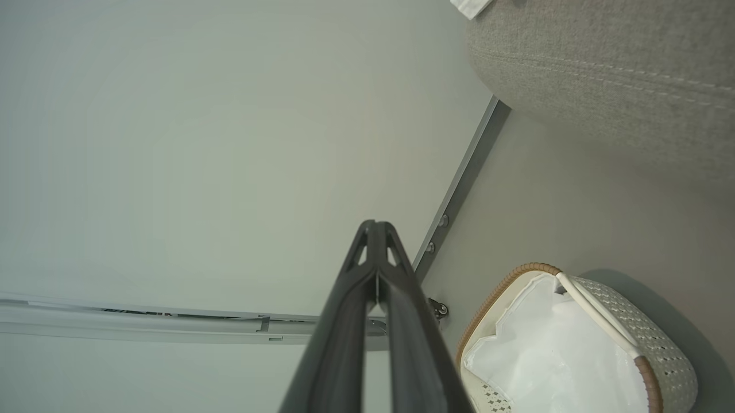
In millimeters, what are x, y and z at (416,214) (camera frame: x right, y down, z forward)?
(134, 25, 767)

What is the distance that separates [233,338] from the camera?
2.388 ft

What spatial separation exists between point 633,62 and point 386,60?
478mm

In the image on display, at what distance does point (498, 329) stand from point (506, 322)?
0.78 inches

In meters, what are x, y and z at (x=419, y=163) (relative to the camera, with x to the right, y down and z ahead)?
(0.128, -0.103, 0.690)

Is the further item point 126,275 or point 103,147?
point 126,275

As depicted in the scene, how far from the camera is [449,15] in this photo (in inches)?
21.04

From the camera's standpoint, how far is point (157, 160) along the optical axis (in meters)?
0.572

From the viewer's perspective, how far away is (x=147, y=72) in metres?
0.494

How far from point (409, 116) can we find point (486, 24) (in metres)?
0.359

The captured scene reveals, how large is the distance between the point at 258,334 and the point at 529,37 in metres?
0.839

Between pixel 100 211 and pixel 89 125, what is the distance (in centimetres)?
19.7

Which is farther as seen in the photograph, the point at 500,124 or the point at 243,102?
the point at 500,124

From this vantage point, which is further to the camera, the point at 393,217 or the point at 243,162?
the point at 393,217

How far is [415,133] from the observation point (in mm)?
647

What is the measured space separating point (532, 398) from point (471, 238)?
0.374 m

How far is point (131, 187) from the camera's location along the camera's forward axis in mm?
588

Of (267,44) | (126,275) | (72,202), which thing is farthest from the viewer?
(126,275)

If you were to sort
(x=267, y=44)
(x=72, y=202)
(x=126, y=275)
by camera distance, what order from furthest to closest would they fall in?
(x=126, y=275) → (x=72, y=202) → (x=267, y=44)

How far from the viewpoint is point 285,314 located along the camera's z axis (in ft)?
2.873

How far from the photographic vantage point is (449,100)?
2.035 ft

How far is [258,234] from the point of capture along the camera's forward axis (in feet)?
2.339

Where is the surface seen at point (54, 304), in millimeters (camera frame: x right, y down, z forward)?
(-814, 257, 685)
